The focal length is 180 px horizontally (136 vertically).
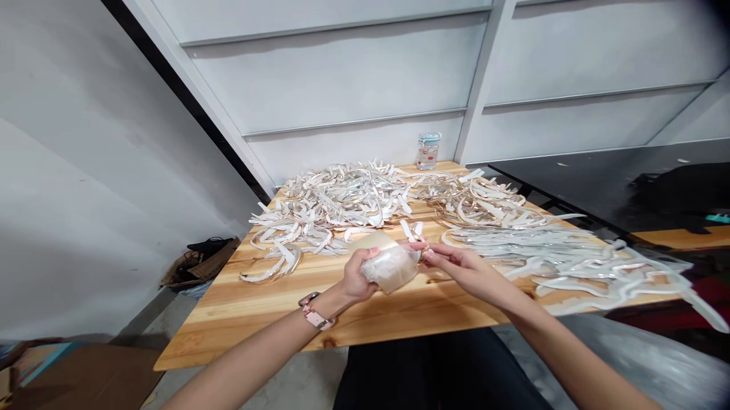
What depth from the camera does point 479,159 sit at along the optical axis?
0.823 m

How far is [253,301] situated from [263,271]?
0.077 meters

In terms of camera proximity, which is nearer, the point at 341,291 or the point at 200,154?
the point at 341,291

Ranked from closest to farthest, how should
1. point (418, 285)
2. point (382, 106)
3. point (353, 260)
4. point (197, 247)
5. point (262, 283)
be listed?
point (353, 260) < point (418, 285) < point (262, 283) < point (382, 106) < point (197, 247)

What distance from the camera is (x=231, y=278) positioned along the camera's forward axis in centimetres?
36.9

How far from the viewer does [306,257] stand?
39.6 cm

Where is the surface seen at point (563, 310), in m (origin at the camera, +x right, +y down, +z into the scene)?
(0.283, 0.202, 0.259)

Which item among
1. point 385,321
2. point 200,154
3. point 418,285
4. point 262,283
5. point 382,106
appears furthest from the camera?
point 200,154

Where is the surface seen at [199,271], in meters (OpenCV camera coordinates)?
(-0.934, 0.496, 1.005)

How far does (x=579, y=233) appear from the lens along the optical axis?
368 millimetres

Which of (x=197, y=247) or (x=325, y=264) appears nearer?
(x=325, y=264)

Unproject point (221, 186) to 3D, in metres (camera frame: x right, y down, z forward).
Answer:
(-0.933, -0.163, 1.159)

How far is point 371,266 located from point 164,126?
4.918 feet

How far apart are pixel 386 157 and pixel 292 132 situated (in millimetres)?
411

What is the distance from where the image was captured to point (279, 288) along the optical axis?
0.336 metres

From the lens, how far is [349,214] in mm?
481

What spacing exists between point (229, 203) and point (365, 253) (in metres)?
1.334

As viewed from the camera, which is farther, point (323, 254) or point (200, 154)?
point (200, 154)

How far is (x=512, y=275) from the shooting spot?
0.312 meters

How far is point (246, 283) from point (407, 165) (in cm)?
78.2

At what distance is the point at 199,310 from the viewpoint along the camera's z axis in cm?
31.4

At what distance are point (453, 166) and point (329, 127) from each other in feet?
1.876

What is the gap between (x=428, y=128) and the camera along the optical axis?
75.4 cm
